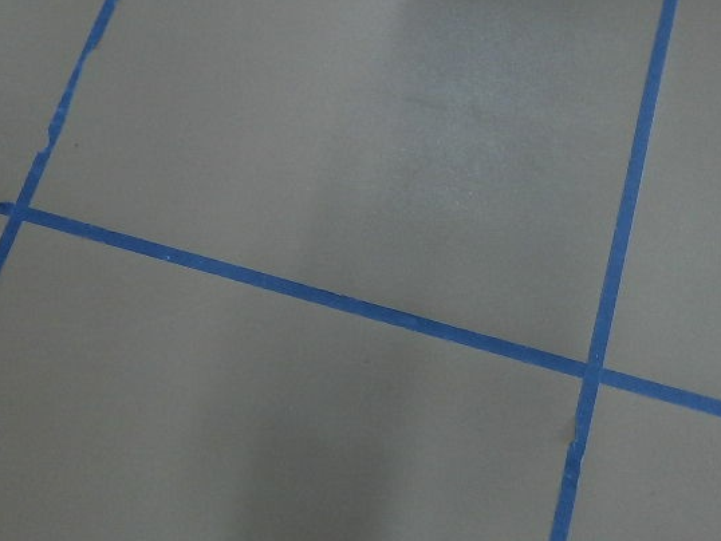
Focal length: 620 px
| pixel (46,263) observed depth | 0.423m. |
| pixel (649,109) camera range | 0.430m. |
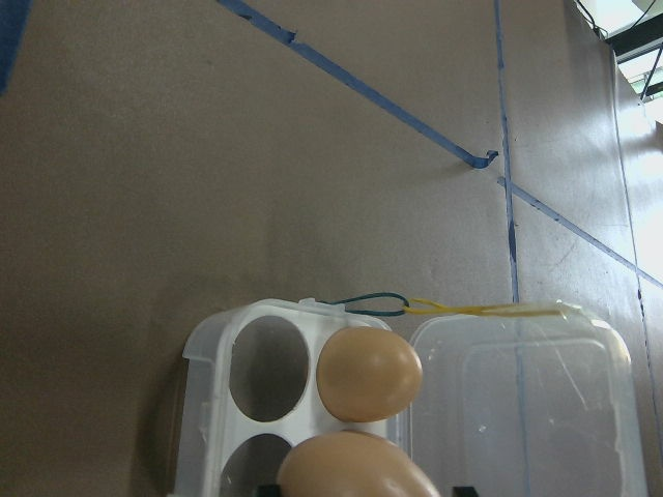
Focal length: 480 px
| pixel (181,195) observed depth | 0.216m. |
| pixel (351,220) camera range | 0.294m. |
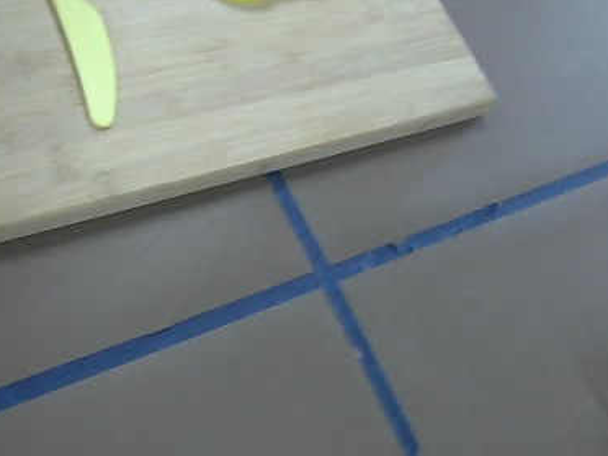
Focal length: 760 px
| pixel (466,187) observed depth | 0.477m. |
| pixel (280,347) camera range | 0.380m. |
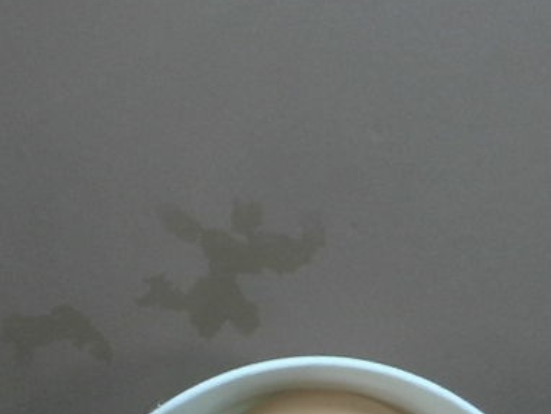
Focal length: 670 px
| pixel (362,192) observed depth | 0.202m. |
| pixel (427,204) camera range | 0.202m. |
